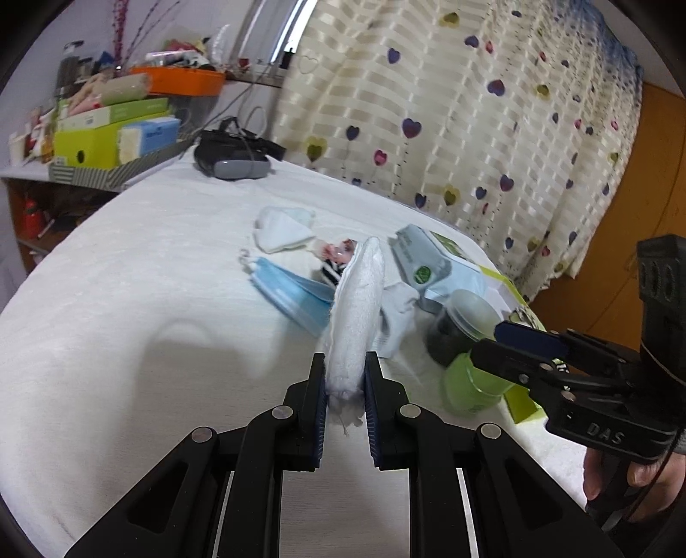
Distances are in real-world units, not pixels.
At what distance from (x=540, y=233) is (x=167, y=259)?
1216mm

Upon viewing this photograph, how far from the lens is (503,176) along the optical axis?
0.785 meters

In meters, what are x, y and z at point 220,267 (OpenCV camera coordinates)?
(-0.120, -0.024, 0.241)

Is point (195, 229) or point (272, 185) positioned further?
point (272, 185)

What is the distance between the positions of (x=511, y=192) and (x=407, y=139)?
45.8 cm

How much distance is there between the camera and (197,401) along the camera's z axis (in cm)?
14.1

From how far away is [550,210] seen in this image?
0.796m

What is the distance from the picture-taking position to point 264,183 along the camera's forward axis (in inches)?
17.13

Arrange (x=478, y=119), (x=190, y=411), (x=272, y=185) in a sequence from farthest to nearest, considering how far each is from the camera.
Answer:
(x=478, y=119)
(x=272, y=185)
(x=190, y=411)

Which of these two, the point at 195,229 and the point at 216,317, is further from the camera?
the point at 195,229

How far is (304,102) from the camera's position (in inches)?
21.14

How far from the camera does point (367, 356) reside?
11.3cm

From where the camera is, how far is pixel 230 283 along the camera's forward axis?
0.231 metres

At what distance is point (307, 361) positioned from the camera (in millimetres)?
201

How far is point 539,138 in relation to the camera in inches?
24.99

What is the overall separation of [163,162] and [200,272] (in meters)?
0.367

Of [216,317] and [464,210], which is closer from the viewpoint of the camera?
[216,317]

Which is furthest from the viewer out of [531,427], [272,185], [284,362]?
[272,185]

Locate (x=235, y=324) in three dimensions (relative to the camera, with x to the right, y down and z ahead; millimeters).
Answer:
(-86, 27, 200)

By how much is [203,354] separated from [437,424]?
0.532 ft

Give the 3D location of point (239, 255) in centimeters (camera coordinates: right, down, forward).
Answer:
(-11.0, -3.9, 26.5)

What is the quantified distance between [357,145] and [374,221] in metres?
0.345

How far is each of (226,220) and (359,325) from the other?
0.264m
